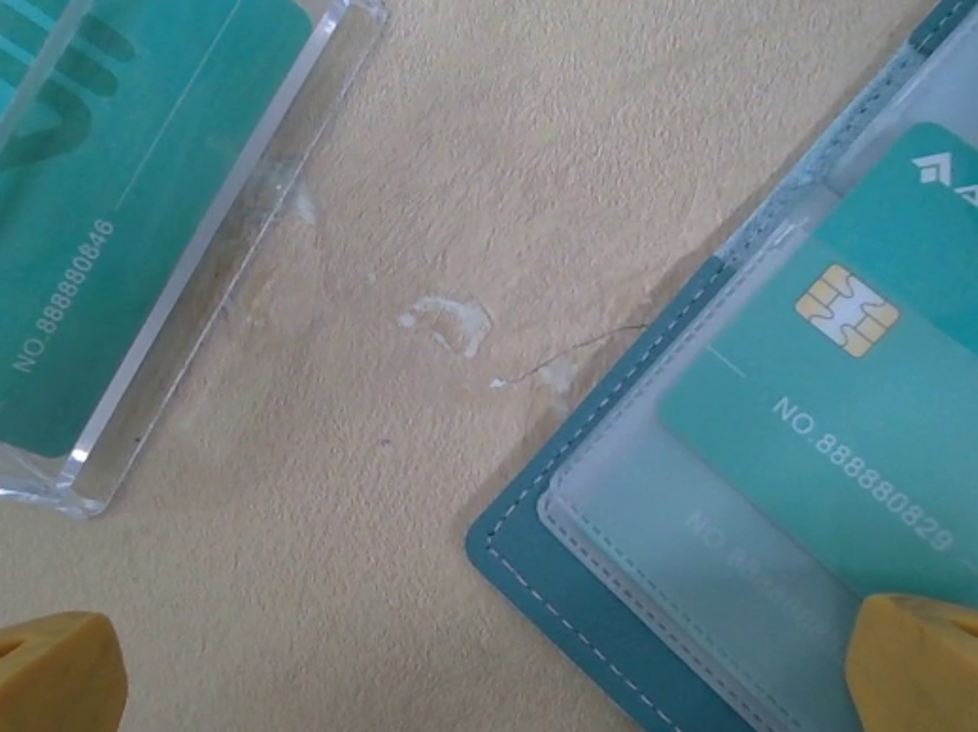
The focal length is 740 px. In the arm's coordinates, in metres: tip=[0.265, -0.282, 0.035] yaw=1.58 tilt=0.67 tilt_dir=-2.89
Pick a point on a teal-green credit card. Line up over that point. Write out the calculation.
Teal-green credit card: pixel (895, 391)
Going straight down, the gripper lands at: (502, 614)
Offset right in the image ≈ 0.054 m
Offset up in the image ≈ 0.031 m
Image right, in the arm's axes = (cos(yaw), sin(yaw)) = (cos(1.58), sin(1.58)) = (-0.009, 1.000)
Image up, in the arm's axes = (-sin(yaw), cos(yaw)) = (-1.000, -0.009)
Move = offset right × image right + offset up × image up = 0.054 × (-0.009, 1.000) + 0.031 × (-1.000, -0.009) = (-0.031, 0.054) m
Target = tip + move = (0.265, -0.282) + (-0.031, 0.054) = (0.234, -0.228) m
Length of the move = √((-0.031)² + 0.054²) = 0.062 m
Lined up already (within 0.02 m)? 0.062 ≥ 0.02, so no
